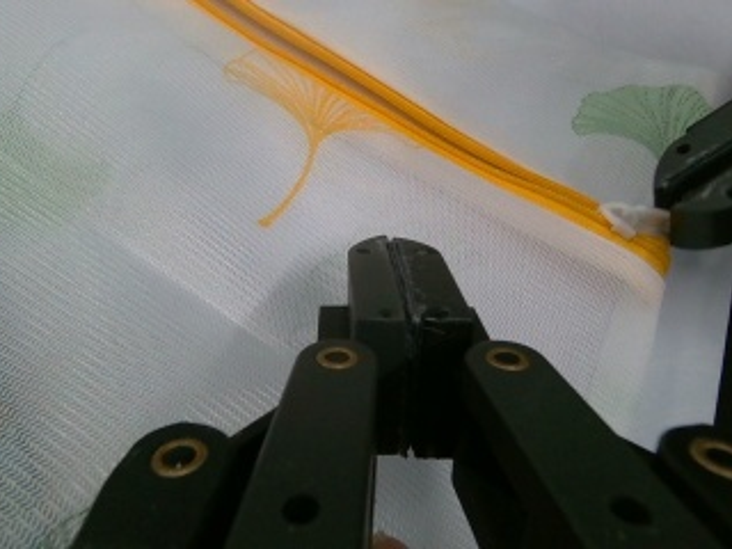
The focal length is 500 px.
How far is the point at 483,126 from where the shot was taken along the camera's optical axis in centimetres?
14.9

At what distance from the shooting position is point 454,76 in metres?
0.157

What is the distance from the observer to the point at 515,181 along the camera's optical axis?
140mm

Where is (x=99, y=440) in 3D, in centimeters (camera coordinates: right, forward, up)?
(-4.7, 8.4, -2.9)

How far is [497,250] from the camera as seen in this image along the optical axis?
0.421ft

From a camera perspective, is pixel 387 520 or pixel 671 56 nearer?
pixel 387 520

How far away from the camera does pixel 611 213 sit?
13.6cm

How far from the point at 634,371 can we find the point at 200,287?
104 mm

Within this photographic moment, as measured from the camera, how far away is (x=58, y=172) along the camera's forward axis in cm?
10.6

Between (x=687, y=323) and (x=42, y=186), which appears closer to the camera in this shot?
(x=42, y=186)

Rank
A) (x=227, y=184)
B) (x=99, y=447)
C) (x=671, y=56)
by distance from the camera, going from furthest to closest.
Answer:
(x=671, y=56) > (x=227, y=184) > (x=99, y=447)

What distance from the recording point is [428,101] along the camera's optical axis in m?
0.148

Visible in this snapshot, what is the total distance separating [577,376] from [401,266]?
2.37 inches

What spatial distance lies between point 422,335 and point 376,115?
3.66 inches

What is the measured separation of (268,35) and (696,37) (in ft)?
0.558

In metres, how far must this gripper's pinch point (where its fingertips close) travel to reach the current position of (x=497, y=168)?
0.057

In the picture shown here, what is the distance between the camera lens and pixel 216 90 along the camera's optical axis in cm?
12.9

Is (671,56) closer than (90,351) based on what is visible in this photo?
No

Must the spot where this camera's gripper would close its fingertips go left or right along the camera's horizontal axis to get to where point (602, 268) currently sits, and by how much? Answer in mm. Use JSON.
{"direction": "right", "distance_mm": 58}

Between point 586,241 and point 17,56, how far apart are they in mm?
153

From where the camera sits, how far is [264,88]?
0.437ft

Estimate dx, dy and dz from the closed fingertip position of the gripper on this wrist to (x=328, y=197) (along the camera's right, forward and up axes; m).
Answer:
(-0.013, 0.009, 0.026)

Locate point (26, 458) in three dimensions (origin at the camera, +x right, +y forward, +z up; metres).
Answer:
(-0.057, 0.080, -0.031)

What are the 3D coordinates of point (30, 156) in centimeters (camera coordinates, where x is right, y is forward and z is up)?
(-7.4, 10.6, 2.6)

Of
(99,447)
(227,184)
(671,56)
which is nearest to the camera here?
(99,447)

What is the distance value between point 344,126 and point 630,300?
88 mm

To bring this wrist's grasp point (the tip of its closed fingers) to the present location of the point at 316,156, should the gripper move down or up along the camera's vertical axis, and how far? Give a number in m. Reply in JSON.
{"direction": "up", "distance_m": 0.038}
